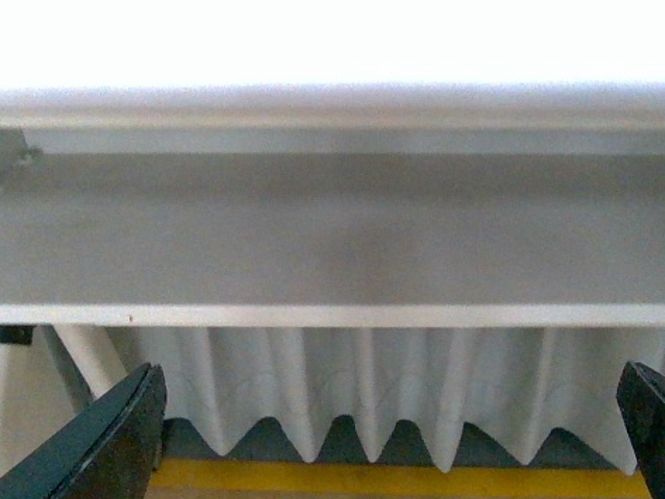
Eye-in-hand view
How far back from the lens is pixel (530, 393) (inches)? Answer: About 33 inches from the camera.
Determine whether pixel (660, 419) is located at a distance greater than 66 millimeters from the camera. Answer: yes
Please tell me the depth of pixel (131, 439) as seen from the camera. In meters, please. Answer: I'd say 0.09 meters.
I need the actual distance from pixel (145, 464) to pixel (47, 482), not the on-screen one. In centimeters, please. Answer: About 2 centimeters, straight-line.
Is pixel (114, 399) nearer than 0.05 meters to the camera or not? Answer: no
